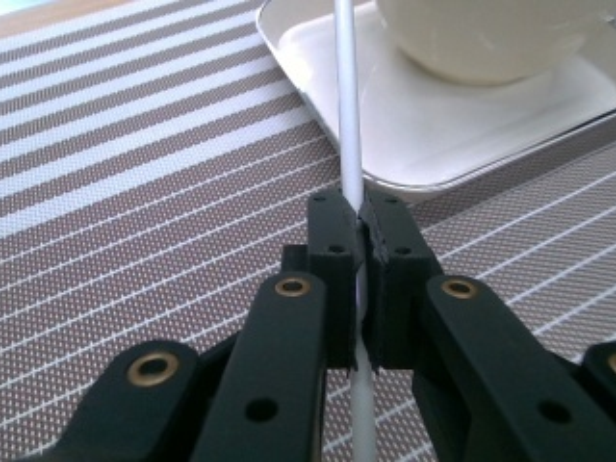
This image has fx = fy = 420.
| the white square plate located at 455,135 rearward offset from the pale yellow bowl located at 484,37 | 2.4cm |
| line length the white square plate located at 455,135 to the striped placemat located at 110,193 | 15.3cm |
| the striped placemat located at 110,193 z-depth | 18.4cm |
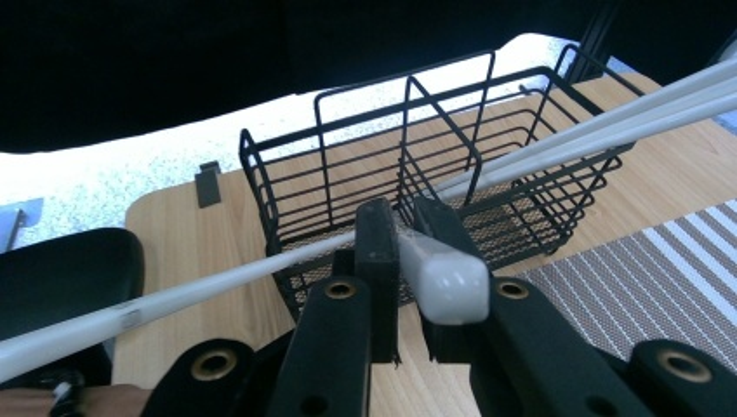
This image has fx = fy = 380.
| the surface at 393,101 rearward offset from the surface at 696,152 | 98.8cm |
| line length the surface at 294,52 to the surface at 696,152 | 94.2cm |
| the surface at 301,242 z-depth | 31.4cm |
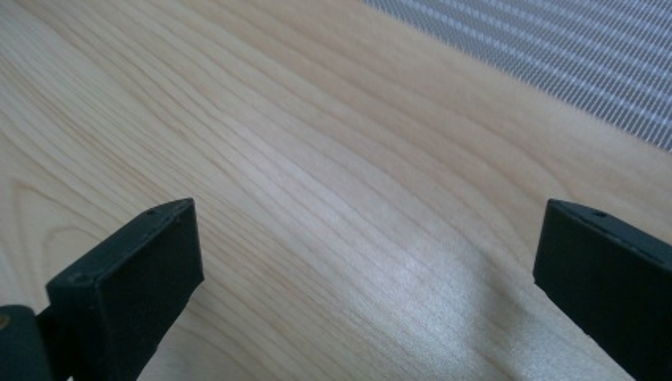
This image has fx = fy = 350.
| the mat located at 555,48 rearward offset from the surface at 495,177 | 2.8cm |
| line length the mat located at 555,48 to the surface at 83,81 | 21.5cm |
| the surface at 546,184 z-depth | 12.3cm |
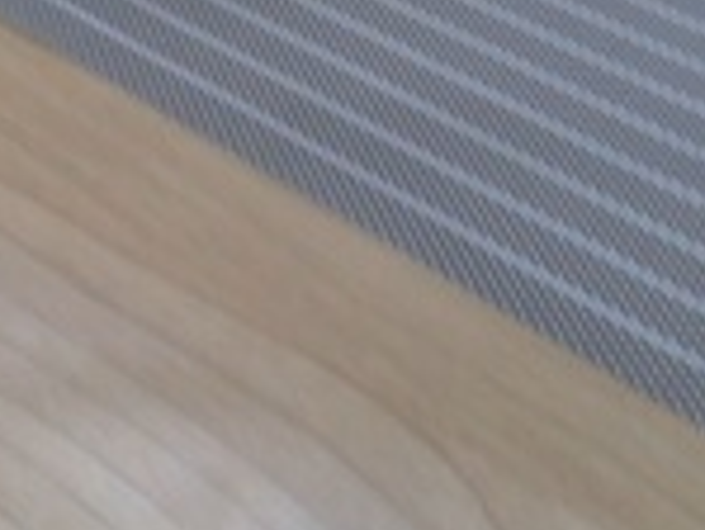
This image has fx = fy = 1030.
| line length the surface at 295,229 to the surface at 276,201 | 0.8cm |
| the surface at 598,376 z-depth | 21.2cm |
